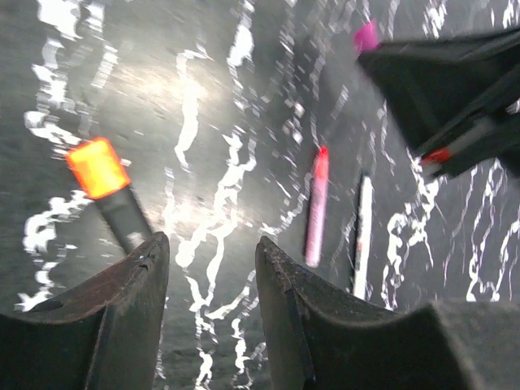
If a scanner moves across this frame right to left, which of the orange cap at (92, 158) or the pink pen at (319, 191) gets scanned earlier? the pink pen
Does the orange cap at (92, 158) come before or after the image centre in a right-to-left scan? after
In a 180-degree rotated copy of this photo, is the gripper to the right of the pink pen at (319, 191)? yes
